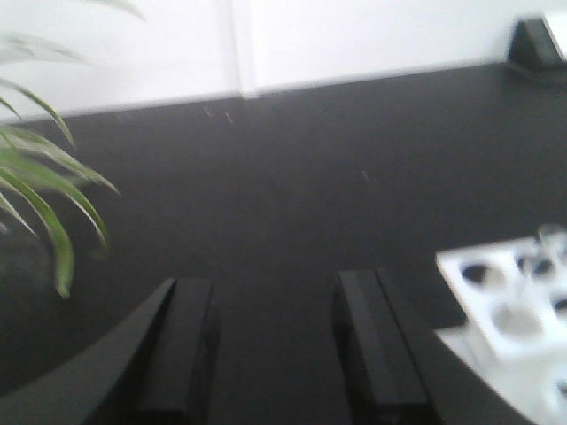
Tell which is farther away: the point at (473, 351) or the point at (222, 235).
The point at (222, 235)
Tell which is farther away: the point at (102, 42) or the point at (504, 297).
The point at (102, 42)
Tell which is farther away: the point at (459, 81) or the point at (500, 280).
The point at (459, 81)
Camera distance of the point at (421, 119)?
About 60 cm
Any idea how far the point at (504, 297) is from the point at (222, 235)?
About 27 cm
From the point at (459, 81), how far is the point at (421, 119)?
About 15 cm
